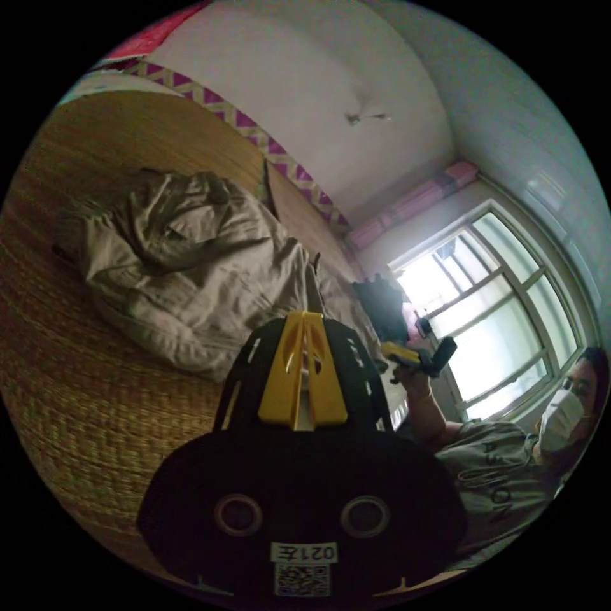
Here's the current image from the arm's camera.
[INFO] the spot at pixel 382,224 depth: 1.95 m
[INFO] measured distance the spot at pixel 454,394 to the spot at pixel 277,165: 2.77 m
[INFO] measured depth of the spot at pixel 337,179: 1.62 m
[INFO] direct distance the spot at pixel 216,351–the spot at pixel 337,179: 2.09 m
